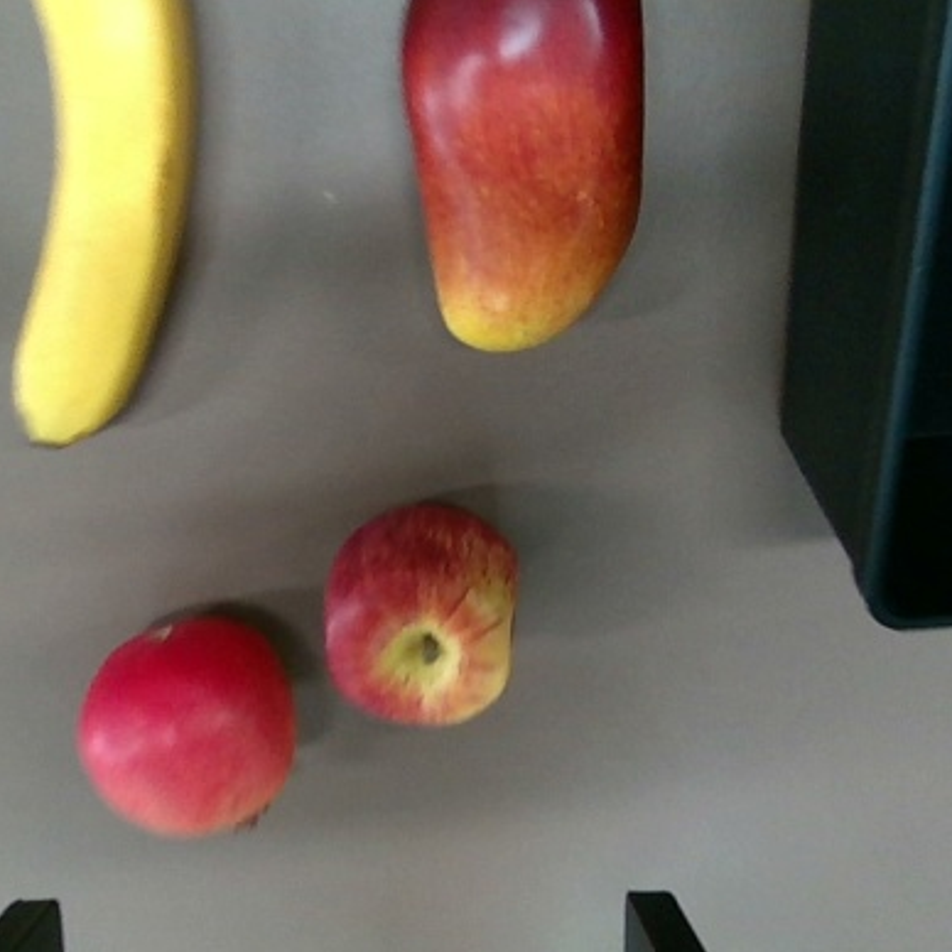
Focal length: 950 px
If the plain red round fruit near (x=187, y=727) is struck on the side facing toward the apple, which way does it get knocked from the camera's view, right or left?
left

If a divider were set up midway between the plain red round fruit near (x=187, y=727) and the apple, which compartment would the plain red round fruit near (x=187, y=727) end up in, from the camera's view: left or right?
left

